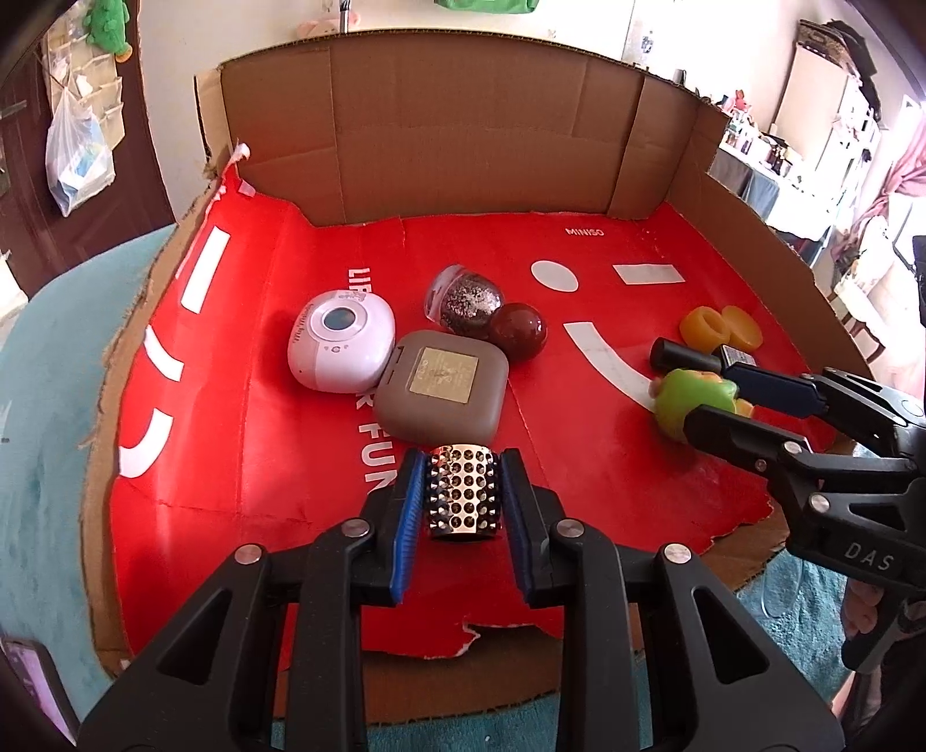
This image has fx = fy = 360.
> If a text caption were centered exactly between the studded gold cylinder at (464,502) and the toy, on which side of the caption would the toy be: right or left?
right
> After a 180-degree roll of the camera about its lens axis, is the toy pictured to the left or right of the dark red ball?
left
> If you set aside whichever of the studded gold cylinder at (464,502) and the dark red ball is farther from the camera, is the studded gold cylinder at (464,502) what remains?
yes
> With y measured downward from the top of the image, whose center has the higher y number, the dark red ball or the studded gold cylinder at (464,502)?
the studded gold cylinder
